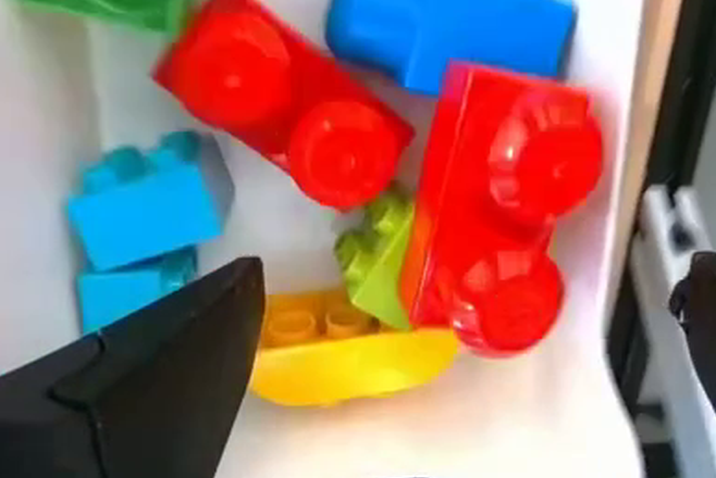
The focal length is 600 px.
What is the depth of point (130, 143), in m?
0.164
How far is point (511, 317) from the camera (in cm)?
12.7
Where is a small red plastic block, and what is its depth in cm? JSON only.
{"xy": [250, 76], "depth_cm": 13.4}
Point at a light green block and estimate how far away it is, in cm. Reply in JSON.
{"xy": [369, 249], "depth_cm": 16.4}
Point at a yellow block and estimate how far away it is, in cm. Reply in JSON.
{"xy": [332, 356], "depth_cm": 16.2}
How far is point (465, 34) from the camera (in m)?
0.145
